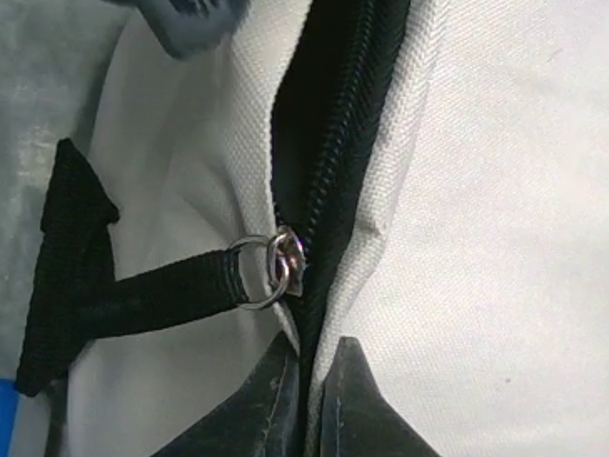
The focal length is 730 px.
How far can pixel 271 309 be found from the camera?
5.32 inches

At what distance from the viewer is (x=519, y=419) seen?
191mm

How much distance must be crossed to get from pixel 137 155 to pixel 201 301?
71mm

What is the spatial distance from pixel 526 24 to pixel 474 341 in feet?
0.280

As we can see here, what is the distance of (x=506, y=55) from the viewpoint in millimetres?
190

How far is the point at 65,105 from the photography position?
0.257 m

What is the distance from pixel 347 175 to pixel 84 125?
5.88 inches

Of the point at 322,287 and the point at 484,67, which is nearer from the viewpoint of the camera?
the point at 322,287

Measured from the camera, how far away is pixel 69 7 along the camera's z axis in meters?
0.261

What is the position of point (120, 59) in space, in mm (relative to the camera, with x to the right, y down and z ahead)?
(-54, -50, 220)

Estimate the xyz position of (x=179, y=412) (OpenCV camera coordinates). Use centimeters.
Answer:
(-2.8, 4.1, 16.2)

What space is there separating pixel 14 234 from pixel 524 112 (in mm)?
167

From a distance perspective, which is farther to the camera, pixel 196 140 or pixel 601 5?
pixel 601 5

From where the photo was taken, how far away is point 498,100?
7.51 inches

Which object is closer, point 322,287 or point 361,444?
point 361,444

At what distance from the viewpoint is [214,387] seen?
0.503 feet

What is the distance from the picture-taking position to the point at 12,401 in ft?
0.719
